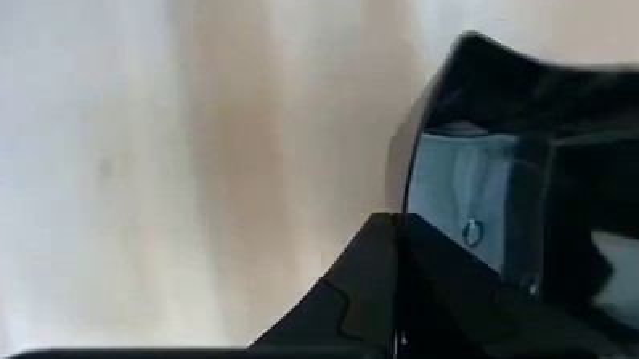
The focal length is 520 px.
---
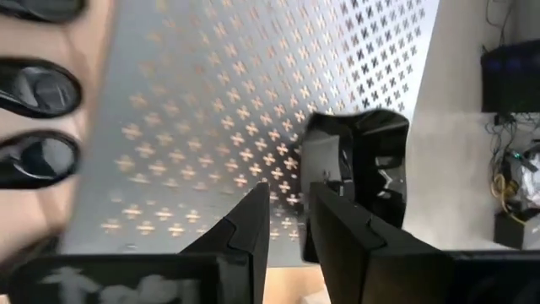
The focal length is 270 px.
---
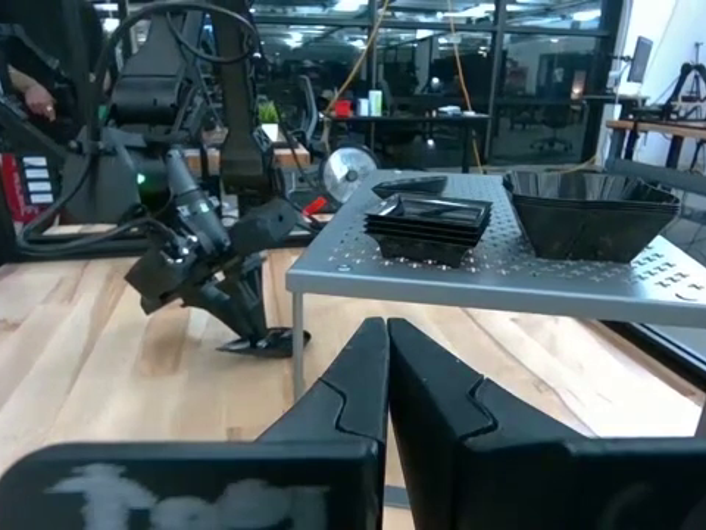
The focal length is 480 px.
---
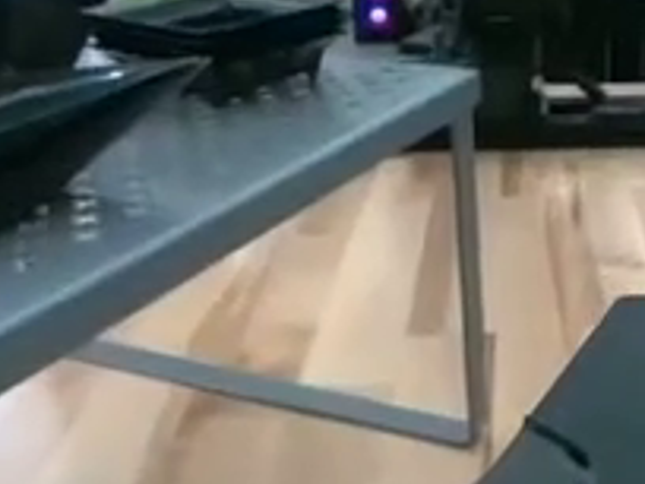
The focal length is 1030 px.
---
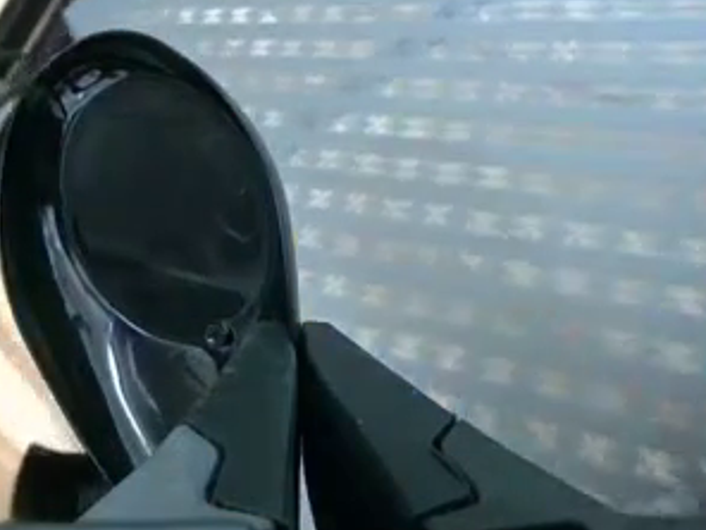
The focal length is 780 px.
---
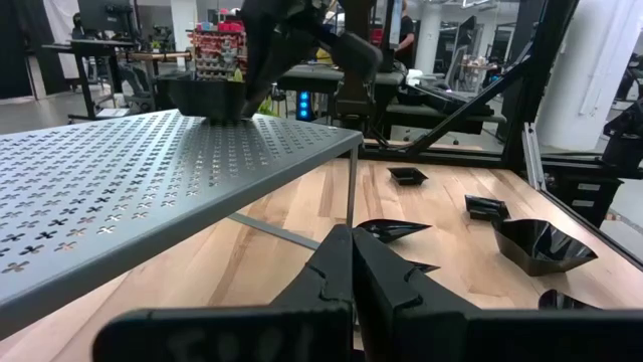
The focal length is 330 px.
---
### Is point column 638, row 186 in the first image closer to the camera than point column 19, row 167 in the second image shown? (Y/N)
Y

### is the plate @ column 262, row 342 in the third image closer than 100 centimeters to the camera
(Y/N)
Y

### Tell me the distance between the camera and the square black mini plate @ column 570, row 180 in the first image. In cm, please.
13.9

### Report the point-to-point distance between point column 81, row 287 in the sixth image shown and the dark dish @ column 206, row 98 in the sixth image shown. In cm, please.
24.1

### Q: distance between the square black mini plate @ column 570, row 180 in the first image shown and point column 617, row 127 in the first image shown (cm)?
2.0

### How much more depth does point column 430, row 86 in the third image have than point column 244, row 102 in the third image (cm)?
291.0

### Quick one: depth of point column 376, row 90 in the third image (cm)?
326.4

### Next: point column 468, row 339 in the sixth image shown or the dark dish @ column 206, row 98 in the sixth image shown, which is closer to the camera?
point column 468, row 339 in the sixth image shown

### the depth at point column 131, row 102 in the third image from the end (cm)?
28.8

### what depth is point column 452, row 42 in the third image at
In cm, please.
325.4

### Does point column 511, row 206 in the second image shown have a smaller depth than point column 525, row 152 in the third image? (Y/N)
Y

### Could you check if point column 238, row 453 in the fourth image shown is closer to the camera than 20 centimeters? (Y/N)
N

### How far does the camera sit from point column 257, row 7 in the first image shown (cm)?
15.5

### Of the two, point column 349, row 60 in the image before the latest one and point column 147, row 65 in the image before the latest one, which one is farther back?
point column 349, row 60 in the image before the latest one

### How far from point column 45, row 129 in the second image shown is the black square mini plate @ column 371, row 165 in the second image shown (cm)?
26.7

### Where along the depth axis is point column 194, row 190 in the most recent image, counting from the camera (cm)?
19.3

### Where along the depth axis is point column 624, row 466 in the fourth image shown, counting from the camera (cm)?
6.8

